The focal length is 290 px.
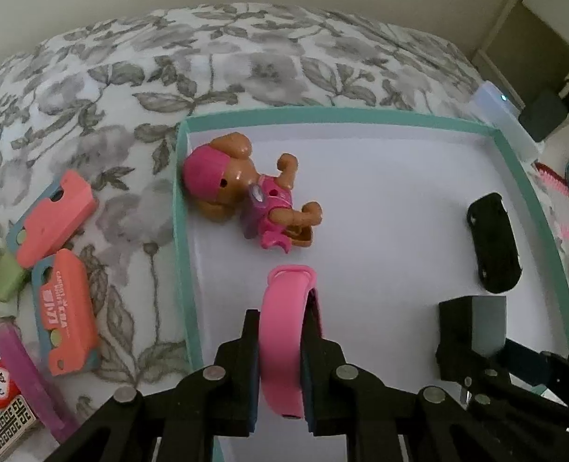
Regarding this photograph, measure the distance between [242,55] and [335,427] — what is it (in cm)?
27.5

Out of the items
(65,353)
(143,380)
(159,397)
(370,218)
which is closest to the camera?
(159,397)

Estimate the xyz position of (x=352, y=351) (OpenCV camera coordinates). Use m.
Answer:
(0.038, 0.066, 0.145)

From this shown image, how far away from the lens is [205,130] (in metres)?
0.174

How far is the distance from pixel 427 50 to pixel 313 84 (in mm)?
247

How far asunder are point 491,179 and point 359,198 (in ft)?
0.518

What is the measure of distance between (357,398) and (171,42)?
1.128 ft

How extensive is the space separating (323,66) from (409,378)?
0.260 meters

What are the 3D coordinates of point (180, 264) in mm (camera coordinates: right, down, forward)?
(-48, 15, 127)

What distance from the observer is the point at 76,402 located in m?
0.112

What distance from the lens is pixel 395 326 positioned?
0.506 ft

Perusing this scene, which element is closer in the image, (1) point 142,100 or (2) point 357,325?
(2) point 357,325

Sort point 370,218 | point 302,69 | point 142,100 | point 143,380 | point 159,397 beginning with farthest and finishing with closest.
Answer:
1. point 302,69
2. point 142,100
3. point 370,218
4. point 143,380
5. point 159,397

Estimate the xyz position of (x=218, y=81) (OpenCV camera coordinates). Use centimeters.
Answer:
(-5.7, -13.2, 22.4)

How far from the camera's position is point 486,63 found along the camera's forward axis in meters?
0.384

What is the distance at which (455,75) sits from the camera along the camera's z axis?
305mm

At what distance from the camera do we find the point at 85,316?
0.122 m

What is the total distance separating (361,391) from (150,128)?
21.4cm

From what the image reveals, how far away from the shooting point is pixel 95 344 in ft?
0.399

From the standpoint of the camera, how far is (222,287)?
15.1cm

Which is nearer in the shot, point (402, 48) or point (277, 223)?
point (277, 223)

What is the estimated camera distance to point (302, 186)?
0.606ft

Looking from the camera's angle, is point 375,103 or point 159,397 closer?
point 159,397
